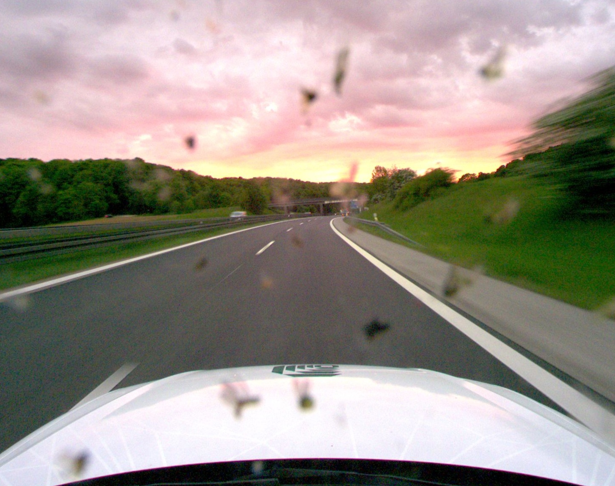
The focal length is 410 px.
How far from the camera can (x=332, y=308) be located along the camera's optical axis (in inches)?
257

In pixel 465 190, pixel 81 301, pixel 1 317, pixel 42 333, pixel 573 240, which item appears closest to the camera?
pixel 42 333

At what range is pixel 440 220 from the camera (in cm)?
2515

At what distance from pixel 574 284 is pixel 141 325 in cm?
711

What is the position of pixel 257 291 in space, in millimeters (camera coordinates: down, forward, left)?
(909, 7974, 978)

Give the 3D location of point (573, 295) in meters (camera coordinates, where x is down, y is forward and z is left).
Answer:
(0.82, 6.78, -4.27)

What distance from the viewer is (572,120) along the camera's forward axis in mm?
12531

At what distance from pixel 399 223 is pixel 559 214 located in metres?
18.1

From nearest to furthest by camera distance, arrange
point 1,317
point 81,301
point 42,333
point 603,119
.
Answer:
point 42,333
point 1,317
point 81,301
point 603,119

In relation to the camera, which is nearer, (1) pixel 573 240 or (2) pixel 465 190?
(1) pixel 573 240

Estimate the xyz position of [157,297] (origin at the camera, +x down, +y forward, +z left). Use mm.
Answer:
(961, 7447, 2716)

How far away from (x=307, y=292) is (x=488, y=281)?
12.8 feet

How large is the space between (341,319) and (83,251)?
11.6m

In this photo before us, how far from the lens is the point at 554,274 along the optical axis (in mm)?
8085

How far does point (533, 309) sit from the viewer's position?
633cm

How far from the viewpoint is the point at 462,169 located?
40602mm

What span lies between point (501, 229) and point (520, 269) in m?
6.34

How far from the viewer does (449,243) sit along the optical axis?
52.4 feet

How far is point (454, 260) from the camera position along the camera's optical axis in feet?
39.0

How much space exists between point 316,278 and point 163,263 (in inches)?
213

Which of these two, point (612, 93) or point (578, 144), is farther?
point (578, 144)

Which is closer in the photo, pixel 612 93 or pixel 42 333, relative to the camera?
pixel 42 333

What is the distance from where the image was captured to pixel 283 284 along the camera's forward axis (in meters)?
8.62
